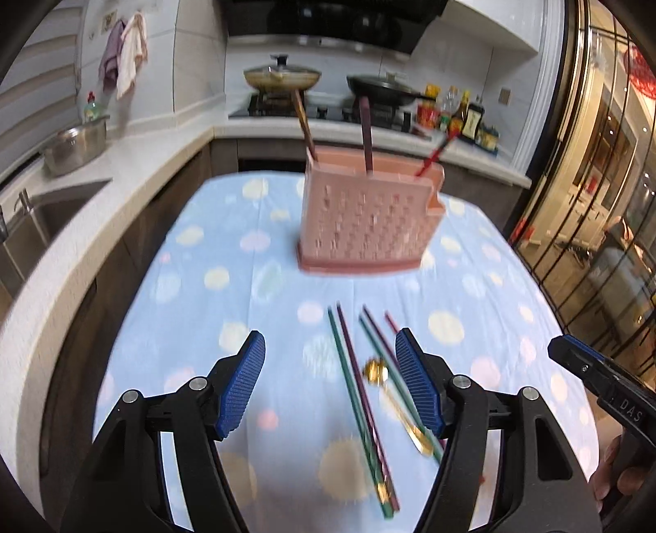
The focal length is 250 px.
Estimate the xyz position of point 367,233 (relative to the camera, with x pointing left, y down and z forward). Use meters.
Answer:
(-0.046, -0.038, 0.295)

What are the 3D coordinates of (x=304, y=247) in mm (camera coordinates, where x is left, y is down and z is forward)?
(30, -23, 311)

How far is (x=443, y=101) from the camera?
1072 millimetres

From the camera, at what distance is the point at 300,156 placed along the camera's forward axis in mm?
768

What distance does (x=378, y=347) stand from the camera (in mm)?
262

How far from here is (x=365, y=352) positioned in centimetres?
25.6

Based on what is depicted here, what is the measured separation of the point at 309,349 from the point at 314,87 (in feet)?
4.185

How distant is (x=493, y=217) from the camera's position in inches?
39.16

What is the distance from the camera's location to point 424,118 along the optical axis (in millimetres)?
1042

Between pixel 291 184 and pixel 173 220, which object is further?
pixel 173 220

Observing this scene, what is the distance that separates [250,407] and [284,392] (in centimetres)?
3.6

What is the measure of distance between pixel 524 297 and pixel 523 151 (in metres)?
0.952

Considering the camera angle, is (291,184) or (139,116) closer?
(291,184)

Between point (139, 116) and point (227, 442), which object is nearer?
point (227, 442)

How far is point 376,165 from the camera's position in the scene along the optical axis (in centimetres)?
29.4

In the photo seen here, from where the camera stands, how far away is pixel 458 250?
1.379 ft

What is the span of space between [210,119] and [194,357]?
0.841m

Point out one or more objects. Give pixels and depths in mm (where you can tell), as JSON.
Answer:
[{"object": "gold spoon", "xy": [381, 372], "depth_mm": 231}, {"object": "blue dotted tablecloth", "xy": [204, 287], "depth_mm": 282}, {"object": "sink", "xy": [45, 213]}, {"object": "steel pot", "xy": [78, 147]}, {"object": "white counter", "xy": [163, 139], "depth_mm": 535}, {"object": "pink perforated utensil holder", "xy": [369, 217], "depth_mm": 278}]
